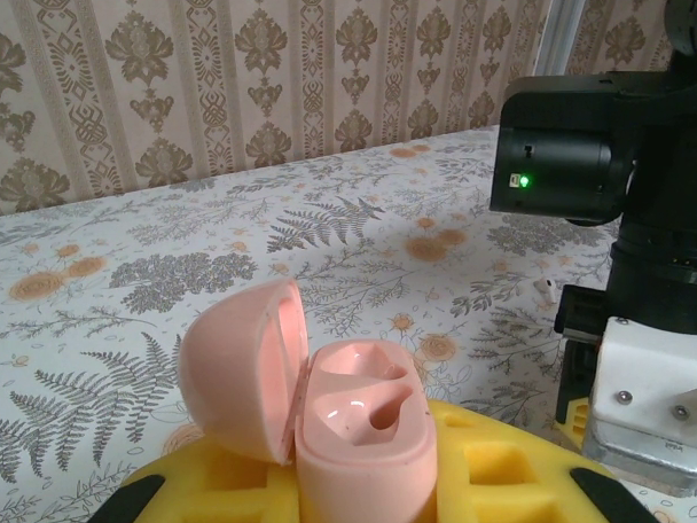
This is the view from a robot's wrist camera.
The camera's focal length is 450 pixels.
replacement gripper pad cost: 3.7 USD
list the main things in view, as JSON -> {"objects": ["open pink earbud case", "yellow gripper fingers", "black robot arm", "floral-patterned table covering", "patterned wallpaper"]}
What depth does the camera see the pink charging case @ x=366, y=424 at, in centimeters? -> 7.1 cm
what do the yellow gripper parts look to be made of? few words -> Plastic or rubber, by the look
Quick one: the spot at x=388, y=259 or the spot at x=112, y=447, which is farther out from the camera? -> the spot at x=388, y=259
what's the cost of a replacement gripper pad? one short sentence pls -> A replacement gripper pad costs 3.7 USD.
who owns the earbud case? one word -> Unknown
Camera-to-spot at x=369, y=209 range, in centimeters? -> 53.9 cm
